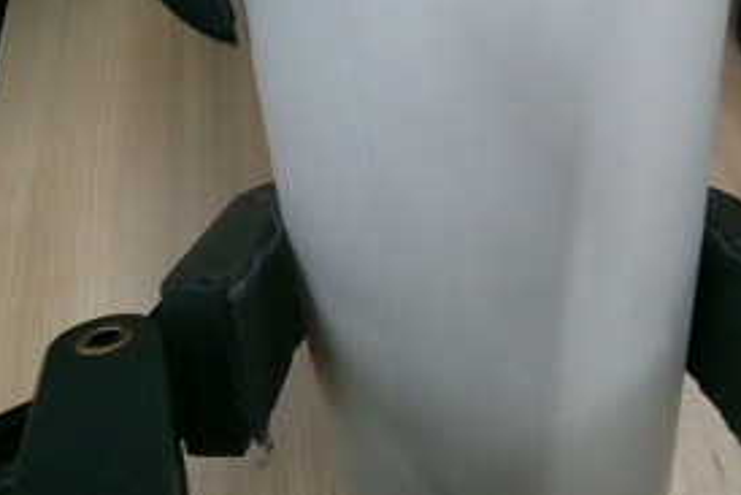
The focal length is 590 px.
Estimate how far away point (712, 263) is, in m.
0.078
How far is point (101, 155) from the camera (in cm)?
20.8
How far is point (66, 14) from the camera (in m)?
0.248
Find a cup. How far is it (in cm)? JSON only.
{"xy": [496, 174], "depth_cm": 5.9}
